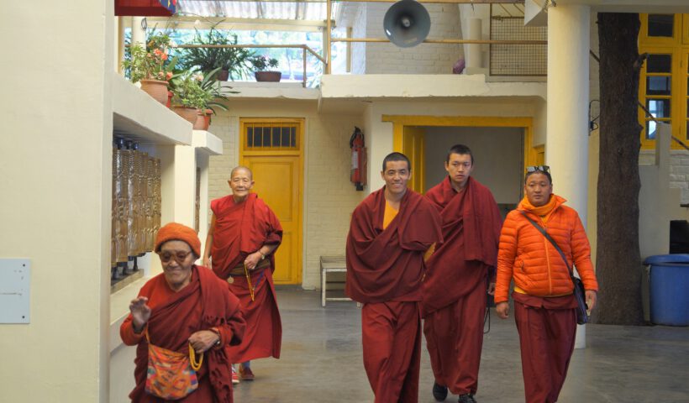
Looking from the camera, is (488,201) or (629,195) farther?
(629,195)

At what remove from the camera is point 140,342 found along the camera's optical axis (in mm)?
3920

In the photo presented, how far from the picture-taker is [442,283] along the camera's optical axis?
7.00m

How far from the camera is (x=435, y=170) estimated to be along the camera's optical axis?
1519cm

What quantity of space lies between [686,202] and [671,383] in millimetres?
5348

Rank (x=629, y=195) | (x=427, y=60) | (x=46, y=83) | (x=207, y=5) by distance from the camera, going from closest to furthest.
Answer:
1. (x=46, y=83)
2. (x=629, y=195)
3. (x=427, y=60)
4. (x=207, y=5)

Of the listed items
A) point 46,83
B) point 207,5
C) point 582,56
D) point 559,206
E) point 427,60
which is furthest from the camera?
point 207,5

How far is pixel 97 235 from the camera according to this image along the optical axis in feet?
11.7

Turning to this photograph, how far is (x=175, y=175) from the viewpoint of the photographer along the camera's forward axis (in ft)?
23.0

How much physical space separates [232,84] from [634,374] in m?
7.97

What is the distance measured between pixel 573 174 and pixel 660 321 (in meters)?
3.08

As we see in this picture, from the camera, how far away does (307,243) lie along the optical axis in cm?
1485

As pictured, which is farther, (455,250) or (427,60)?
(427,60)

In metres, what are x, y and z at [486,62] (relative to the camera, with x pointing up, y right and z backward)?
(1.83, 1.86, -12.25)

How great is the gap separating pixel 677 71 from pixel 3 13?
10950 millimetres

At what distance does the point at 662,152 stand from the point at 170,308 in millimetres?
9032

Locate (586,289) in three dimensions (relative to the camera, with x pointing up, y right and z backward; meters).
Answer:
(-0.56, 1.54, -5.92)

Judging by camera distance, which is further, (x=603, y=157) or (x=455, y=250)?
(x=603, y=157)

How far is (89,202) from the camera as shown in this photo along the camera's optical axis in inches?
141

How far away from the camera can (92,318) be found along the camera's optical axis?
3578 millimetres

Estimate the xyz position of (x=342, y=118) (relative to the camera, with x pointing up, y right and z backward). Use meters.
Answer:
(1.32, -0.03, -14.85)

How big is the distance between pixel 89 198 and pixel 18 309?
1.61 ft

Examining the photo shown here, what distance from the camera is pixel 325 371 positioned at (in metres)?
8.07
